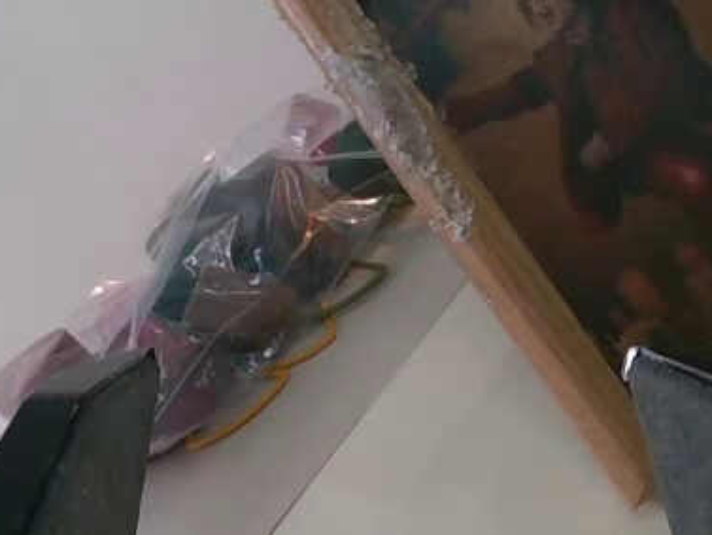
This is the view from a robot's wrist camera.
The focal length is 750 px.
does the spot at (x=331, y=492) sit closer to the lens than the portrait at pixel (x=639, y=144) does
Reply YES or NO. NO
In this image, which is closer: the spot at (x=189, y=367) or the spot at (x=590, y=505)? spot at (x=590, y=505)
What is the distance between the spot at (x=331, y=492) and the portrait at pixel (x=639, y=144), measured point to point in centimetres? Leave out the unit. 16.0
How much is the distance from the spot at (x=480, y=27) to the spot at (x=189, y=367) in centimetres? Leave out the unit. 22.9
